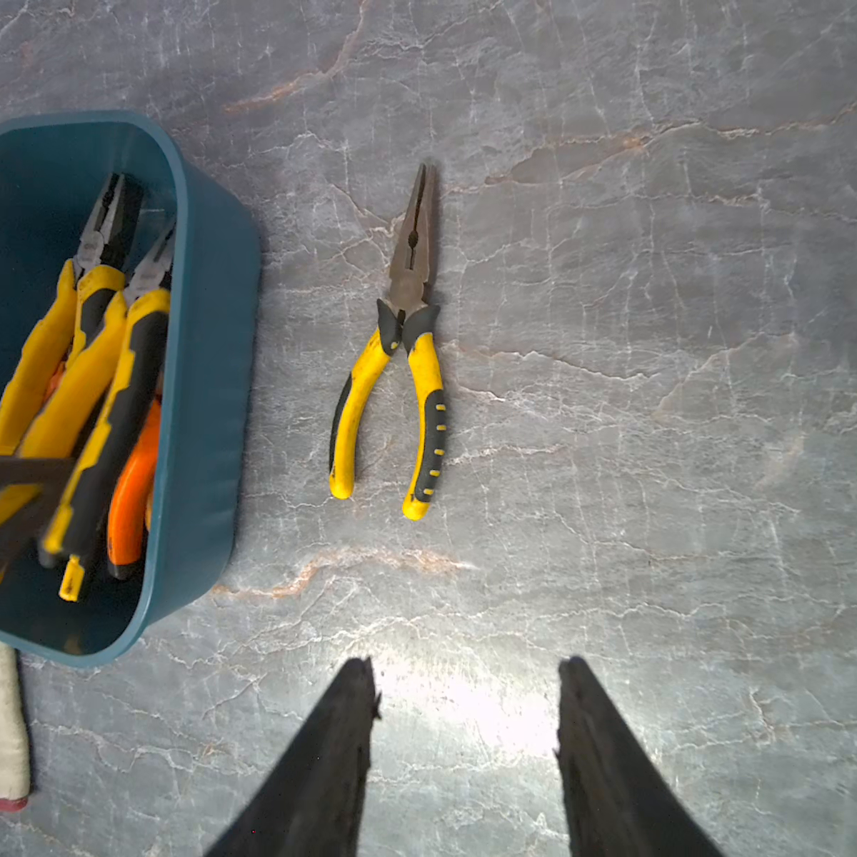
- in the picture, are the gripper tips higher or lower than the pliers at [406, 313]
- lower
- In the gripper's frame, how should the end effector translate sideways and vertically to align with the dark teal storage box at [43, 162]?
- 23.1 cm left and 8.6 cm up
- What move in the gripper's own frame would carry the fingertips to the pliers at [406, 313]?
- 2.8 cm left, 2.4 cm up and 17.1 cm forward
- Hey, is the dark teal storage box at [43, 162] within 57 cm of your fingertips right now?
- yes
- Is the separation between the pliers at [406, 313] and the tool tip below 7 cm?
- no
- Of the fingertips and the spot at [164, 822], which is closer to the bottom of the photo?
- the spot at [164, 822]
